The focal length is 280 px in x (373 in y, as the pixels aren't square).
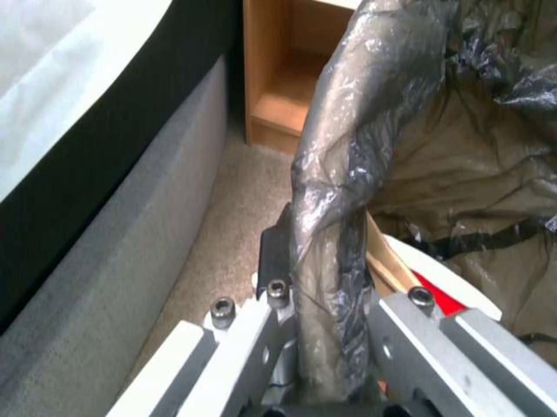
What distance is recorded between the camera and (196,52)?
1.361 feet

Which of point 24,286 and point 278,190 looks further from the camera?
point 278,190

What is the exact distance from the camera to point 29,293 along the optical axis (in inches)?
9.46

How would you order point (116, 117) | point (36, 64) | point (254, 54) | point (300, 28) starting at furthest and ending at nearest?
point (300, 28), point (254, 54), point (116, 117), point (36, 64)

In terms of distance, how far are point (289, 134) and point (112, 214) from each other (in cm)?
40.2

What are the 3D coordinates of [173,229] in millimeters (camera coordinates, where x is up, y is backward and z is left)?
(-19, -434, 156)

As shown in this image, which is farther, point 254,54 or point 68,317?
point 254,54

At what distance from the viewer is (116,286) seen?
12.94 inches

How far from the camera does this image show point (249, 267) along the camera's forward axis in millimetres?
509

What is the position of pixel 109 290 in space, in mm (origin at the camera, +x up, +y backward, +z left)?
(-65, -318, 186)

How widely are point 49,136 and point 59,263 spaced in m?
0.14

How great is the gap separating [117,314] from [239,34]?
414mm

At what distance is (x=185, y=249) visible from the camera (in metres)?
0.49

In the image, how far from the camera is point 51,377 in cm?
26.7

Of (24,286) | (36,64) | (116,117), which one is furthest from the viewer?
(116,117)

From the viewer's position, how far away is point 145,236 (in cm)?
36.5

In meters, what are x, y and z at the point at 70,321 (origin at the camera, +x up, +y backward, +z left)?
(-0.079, -0.273, 0.197)

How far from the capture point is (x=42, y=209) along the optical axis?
23.1 cm

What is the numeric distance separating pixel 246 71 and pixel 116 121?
1.089 feet

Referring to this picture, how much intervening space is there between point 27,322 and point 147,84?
0.21 metres

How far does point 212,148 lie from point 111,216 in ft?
0.80

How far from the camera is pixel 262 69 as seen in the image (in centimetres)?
63.1

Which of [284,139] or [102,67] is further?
[284,139]
